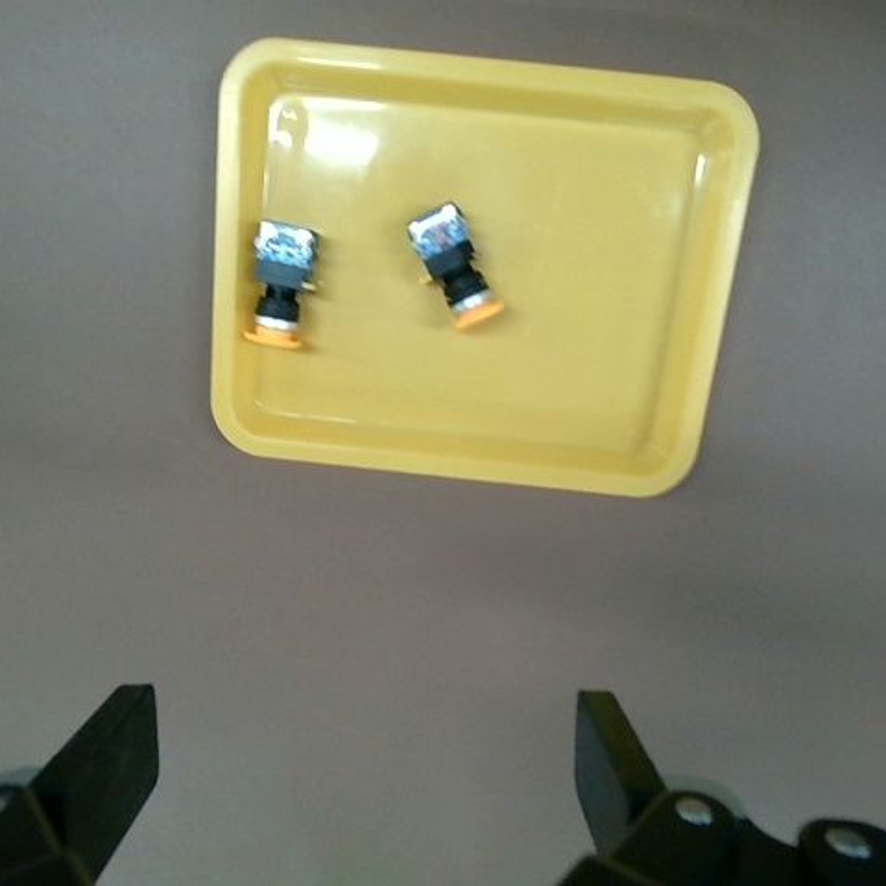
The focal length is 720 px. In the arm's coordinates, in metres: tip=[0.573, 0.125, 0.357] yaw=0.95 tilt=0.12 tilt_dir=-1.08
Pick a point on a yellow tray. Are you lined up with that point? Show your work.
Yellow tray: at (602, 183)
Spot straight below the gripper: (426, 416)
Error right in the picture ≈ 0.117 m
Error up in the picture ≈ 0.158 m
Picture right, in the arm's axes = (cos(yaw), sin(yaw)) = (cos(0.95), sin(0.95)) = (0.582, 0.813)
Picture up, in the arm's axes = (-sin(yaw), cos(yaw)) = (-0.813, 0.582)
Move = error right × picture right + error up × picture up = 0.117 × (0.582, 0.813) + 0.158 × (-0.813, 0.582) = (-0.060, 0.187) m
Goal = tip + move = (0.573, 0.125) + (-0.060, 0.187) = (0.513, 0.312) m
Distance to move = √((-0.060)² + 0.187²) = 0.196 m
Lined up (within 0.02 m)? 0.196 ≥ 0.02, so no
